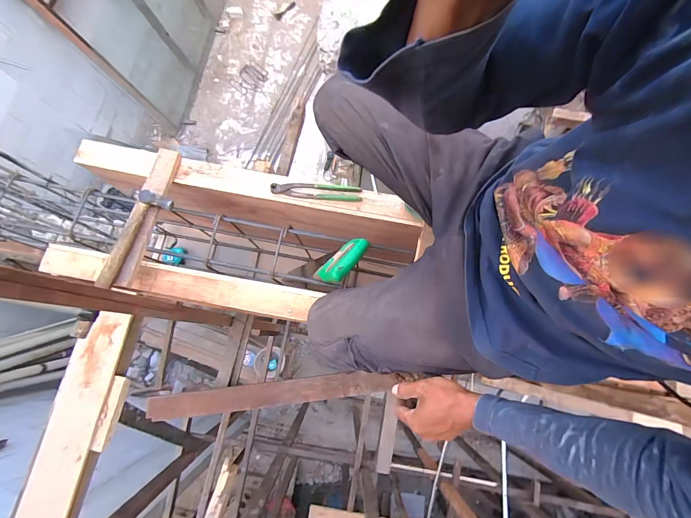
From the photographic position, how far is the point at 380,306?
21.81 inches

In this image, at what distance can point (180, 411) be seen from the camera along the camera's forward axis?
1020 millimetres

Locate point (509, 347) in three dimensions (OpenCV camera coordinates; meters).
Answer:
(0.208, 0.112, 0.406)

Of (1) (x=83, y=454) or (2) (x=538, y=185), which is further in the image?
(1) (x=83, y=454)

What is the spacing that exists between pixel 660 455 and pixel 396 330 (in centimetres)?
31.2

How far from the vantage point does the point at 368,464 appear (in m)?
2.097

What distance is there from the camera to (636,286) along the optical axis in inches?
8.40

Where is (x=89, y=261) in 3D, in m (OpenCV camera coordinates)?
(-0.617, 0.005, 0.778)

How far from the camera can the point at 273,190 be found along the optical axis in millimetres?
785

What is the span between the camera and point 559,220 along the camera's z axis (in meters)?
0.242

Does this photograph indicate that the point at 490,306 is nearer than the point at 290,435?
Yes

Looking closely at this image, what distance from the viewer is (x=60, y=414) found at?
41.65 inches

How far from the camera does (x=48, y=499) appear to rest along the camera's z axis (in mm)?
1041

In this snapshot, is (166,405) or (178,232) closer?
(166,405)

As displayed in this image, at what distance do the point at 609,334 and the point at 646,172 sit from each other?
7.42 inches

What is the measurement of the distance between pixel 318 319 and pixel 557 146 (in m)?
0.451

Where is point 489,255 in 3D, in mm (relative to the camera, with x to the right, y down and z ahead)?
(189, -5, 419)

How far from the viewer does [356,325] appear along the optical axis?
1.851ft

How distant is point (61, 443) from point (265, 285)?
921mm

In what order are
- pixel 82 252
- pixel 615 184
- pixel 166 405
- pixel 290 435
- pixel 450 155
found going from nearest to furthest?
pixel 615 184, pixel 450 155, pixel 82 252, pixel 166 405, pixel 290 435

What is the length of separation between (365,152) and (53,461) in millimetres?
1339

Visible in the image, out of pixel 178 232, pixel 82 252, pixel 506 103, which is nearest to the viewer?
pixel 506 103

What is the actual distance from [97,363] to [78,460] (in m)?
0.286
